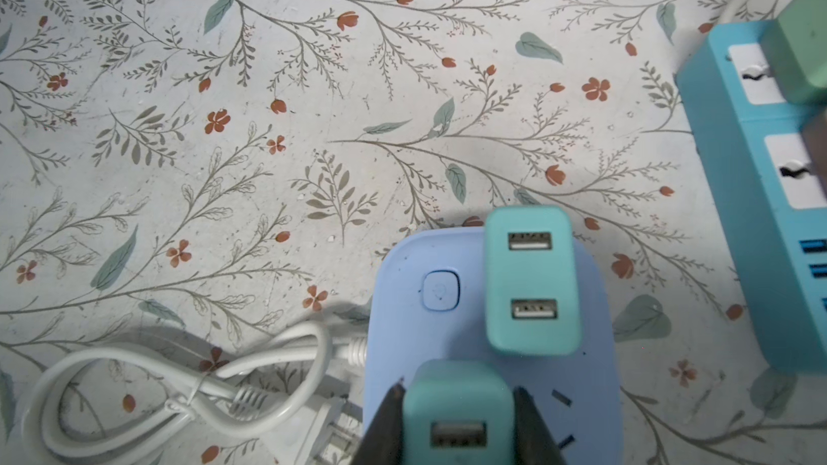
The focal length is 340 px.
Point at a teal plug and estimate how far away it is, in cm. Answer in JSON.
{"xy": [530, 266], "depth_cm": 9.7}
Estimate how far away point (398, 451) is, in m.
0.07
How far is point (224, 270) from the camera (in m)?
0.18
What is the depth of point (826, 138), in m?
0.14
